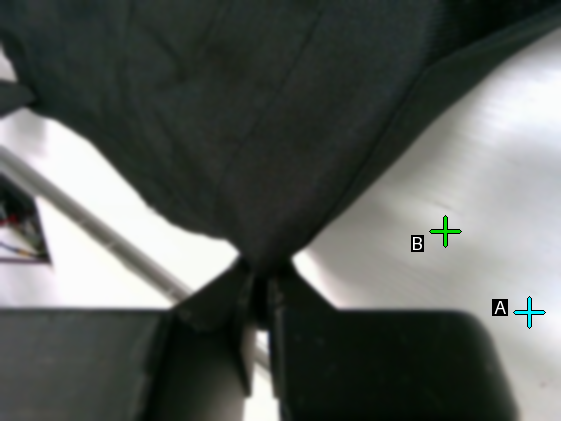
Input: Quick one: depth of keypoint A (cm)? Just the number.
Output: 13.8
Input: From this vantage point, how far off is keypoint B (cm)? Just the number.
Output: 14.6
